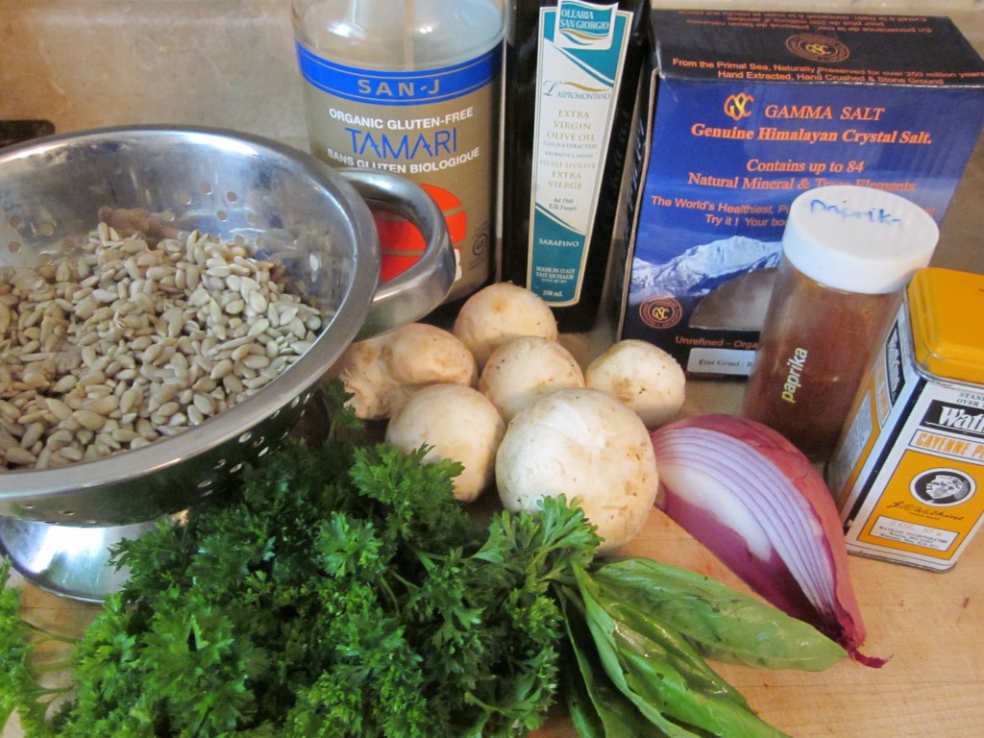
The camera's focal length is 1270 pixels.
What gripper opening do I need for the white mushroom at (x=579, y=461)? 0.048 m
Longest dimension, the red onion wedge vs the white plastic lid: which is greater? the red onion wedge
